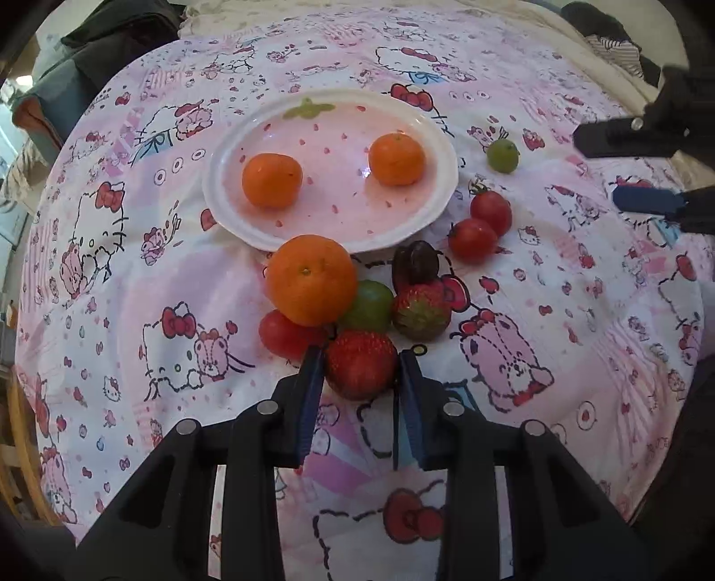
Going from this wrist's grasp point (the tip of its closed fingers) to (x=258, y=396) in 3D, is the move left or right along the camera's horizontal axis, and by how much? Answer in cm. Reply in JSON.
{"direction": "left", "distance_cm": 5.6}

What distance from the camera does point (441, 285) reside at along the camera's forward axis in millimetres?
171

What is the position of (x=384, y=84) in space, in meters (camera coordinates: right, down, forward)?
(0.026, -0.217, 0.236)

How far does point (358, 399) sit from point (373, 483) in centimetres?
4.3

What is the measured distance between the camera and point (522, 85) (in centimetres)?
26.4

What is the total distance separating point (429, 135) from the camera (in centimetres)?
20.8

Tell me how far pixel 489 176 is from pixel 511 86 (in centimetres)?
21.5

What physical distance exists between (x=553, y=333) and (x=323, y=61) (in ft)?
1.346

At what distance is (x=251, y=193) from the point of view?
172mm

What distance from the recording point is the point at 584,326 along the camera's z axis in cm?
13.4

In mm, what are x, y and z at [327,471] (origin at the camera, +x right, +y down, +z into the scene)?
(-14, 81, 101)

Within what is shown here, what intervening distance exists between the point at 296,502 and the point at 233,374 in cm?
7.9

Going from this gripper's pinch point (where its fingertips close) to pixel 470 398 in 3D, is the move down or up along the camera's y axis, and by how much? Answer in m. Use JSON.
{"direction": "down", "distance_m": 0.021}

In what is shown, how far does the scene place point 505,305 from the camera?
0.503 ft

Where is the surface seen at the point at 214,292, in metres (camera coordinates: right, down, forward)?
(-0.090, 0.003, 0.155)

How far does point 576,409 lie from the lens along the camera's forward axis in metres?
0.108

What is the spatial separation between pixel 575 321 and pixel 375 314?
0.131 meters

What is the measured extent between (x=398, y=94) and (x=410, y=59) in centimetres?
12.5

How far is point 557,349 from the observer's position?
0.127 meters

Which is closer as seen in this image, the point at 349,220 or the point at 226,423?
the point at 226,423

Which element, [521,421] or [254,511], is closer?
[254,511]

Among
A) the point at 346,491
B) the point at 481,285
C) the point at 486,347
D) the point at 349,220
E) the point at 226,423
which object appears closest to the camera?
the point at 226,423

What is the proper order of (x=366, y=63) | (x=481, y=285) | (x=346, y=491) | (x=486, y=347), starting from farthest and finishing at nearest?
(x=366, y=63)
(x=481, y=285)
(x=486, y=347)
(x=346, y=491)

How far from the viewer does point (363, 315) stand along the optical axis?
0.141 metres

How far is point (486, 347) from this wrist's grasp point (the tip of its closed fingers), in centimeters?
6.9

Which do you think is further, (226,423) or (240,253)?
(240,253)

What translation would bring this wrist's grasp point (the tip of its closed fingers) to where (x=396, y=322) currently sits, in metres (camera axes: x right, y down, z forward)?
(0.019, -0.017, 0.011)
